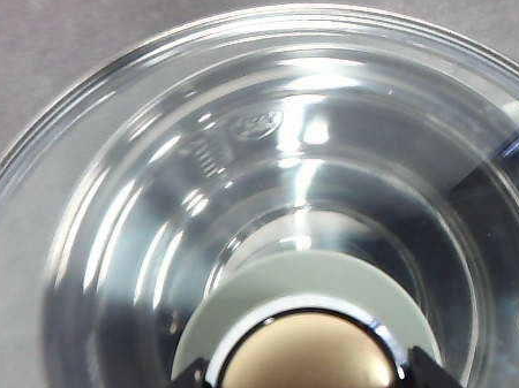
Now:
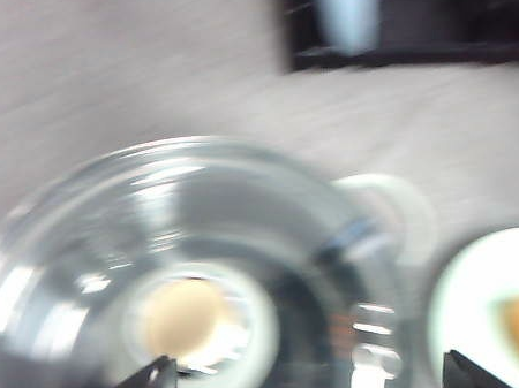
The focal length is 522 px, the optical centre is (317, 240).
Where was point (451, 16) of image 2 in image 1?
out of view
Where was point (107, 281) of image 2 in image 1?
[212, 203]
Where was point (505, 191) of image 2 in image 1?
out of view
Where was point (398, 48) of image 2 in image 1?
out of view
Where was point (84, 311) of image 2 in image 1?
[186, 235]
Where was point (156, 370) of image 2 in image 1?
on the gripper
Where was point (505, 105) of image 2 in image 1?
out of view
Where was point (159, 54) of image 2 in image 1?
out of view
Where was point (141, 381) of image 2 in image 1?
on the gripper
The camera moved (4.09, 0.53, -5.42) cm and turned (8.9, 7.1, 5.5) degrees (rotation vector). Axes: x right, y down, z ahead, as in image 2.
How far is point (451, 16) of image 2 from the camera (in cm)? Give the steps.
Match in image 1: out of view, so can't triangulate
Depth ≈ 55.2 cm
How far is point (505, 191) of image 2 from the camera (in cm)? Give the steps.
Match in image 1: out of view, so can't triangulate
Depth ≈ 49.8 cm
